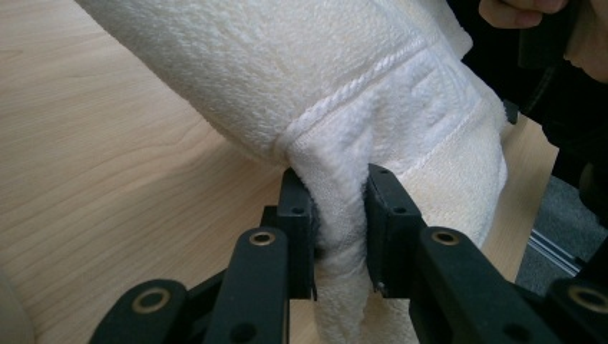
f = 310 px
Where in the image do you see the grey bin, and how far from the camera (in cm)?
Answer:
grey bin not visible
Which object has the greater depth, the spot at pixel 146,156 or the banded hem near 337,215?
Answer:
the spot at pixel 146,156
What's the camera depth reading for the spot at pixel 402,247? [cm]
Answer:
about 7.7 cm
